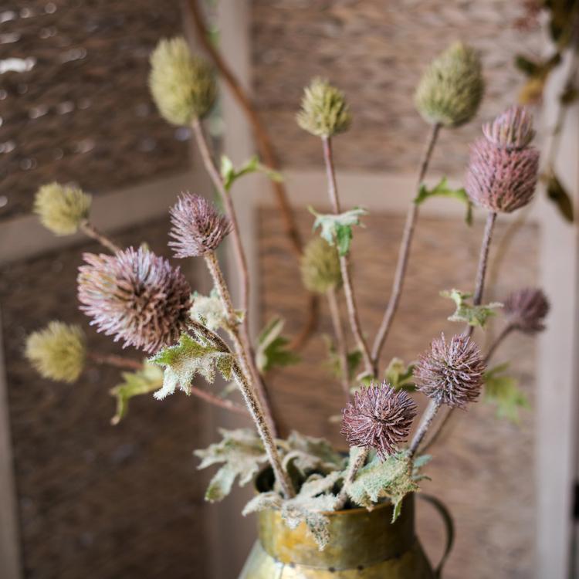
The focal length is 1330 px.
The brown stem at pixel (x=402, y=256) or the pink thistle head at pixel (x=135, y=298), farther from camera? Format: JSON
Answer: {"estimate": "brown stem"}
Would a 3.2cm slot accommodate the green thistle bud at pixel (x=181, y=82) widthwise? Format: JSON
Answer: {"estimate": false}
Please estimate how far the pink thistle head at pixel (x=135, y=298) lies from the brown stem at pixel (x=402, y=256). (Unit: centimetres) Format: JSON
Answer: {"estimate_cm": 26.9}
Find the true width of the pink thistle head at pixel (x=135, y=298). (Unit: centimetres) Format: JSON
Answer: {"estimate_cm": 5.3}
